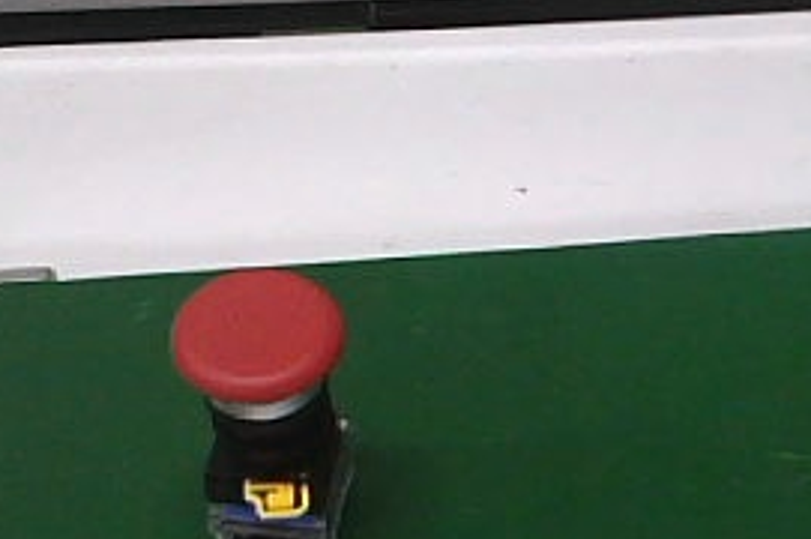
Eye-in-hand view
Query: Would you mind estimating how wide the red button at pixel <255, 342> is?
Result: About 4 centimeters
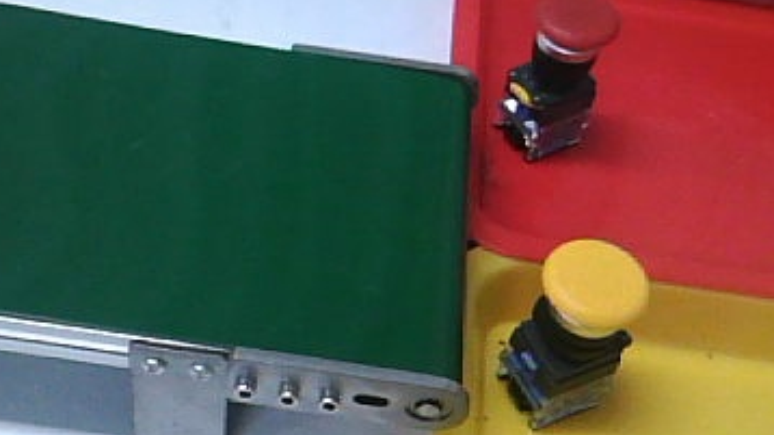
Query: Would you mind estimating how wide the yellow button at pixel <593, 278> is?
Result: About 4 centimeters
